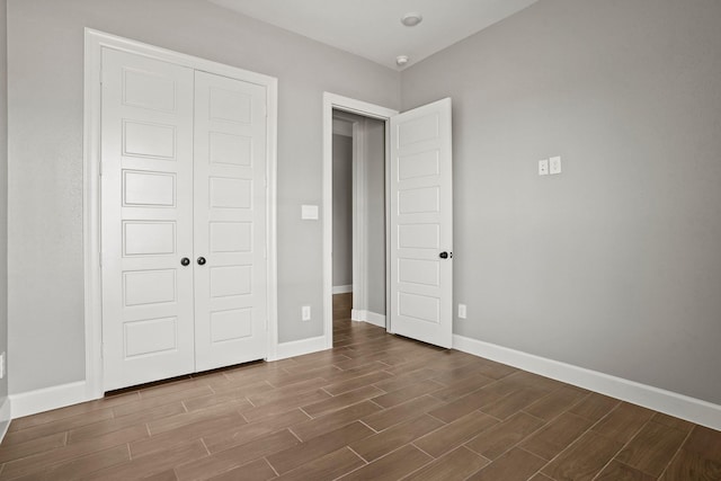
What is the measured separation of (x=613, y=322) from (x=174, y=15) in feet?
12.8

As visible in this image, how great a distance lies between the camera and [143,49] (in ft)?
8.72

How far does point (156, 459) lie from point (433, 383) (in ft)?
5.94

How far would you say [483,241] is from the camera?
3.39 metres

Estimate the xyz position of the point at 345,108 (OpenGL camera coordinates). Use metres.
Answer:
(-0.15, 1.34, -3.77)

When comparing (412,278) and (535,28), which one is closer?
(535,28)

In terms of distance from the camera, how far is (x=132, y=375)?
8.63 ft

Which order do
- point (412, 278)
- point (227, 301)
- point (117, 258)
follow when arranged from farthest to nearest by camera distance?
1. point (412, 278)
2. point (227, 301)
3. point (117, 258)

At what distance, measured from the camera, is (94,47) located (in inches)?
97.8

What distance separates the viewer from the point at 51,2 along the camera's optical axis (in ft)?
7.74

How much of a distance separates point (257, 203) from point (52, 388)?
72.7 inches

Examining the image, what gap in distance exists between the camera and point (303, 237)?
3469mm

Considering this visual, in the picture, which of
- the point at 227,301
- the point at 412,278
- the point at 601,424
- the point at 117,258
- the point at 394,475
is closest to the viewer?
the point at 394,475

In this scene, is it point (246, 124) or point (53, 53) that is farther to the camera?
point (246, 124)

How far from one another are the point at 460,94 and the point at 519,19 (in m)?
0.75

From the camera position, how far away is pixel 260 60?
323cm

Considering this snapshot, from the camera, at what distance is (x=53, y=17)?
2.37 meters

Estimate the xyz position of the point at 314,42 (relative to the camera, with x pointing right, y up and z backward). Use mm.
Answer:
(-436, 1893, -3539)

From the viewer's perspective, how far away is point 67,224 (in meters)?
2.41

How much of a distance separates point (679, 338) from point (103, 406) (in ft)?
11.9

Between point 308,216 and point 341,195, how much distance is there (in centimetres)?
406

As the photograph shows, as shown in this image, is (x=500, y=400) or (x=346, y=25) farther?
(x=346, y=25)

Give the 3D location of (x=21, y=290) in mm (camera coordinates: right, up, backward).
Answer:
(-2076, -304, -2273)
